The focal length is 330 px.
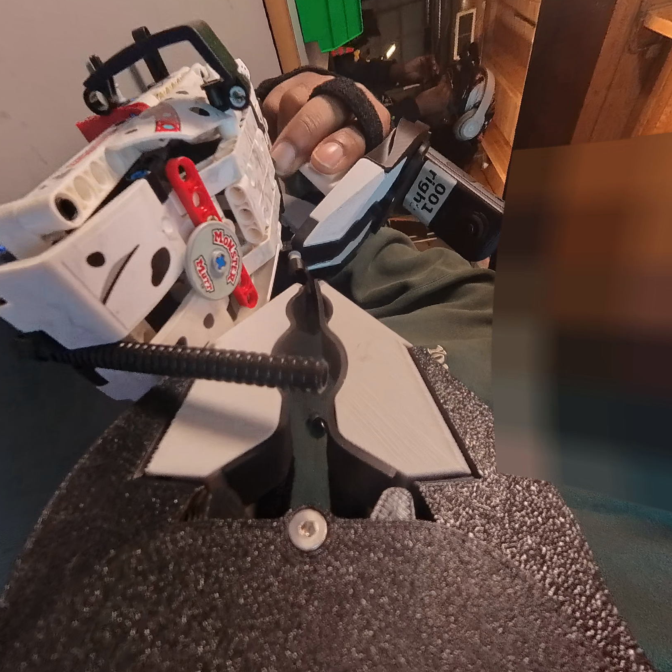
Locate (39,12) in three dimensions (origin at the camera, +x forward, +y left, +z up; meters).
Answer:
(0.126, 0.126, 0.138)

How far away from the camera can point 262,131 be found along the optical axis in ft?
0.493

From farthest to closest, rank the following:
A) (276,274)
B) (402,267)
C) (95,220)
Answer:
(402,267), (276,274), (95,220)

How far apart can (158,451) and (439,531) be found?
5.4cm

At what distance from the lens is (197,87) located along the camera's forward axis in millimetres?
107

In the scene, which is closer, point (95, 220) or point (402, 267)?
point (95, 220)

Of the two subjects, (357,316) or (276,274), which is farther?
(276,274)

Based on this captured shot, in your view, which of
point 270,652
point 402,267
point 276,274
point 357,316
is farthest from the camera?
point 402,267

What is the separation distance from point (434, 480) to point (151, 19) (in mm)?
301

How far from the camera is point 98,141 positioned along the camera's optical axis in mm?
78

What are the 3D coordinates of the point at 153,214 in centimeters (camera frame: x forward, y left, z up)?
(7.8, 4.5, 3.0)

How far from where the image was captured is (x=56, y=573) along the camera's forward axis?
50 mm

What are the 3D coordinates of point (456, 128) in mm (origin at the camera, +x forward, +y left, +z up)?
(1038, -376, 661)

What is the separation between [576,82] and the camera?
125.10 inches

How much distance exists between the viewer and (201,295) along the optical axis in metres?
0.094

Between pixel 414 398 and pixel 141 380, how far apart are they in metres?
0.071

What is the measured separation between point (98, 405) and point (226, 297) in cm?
9.0

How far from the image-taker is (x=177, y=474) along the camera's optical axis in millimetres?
64

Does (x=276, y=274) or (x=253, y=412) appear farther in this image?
(x=276, y=274)

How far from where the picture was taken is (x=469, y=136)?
1054 millimetres

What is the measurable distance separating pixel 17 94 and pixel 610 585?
440 millimetres

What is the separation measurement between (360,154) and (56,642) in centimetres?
19.3

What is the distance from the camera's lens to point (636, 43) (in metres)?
2.982
